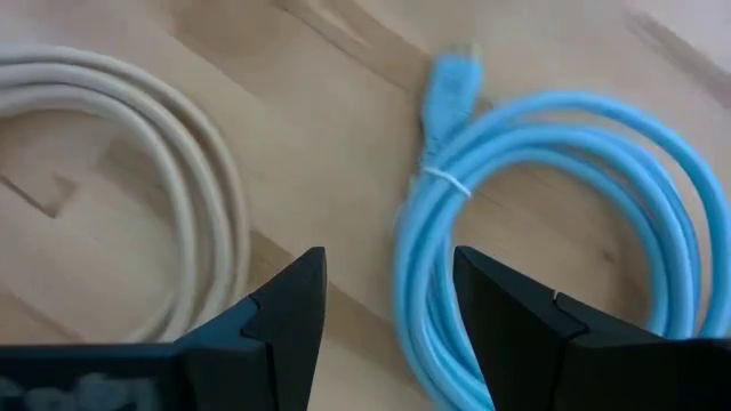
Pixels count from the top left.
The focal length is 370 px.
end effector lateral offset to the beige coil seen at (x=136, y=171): left by 10.2 cm
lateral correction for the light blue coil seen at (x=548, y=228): right
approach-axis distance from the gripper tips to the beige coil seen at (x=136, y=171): 4.8 cm
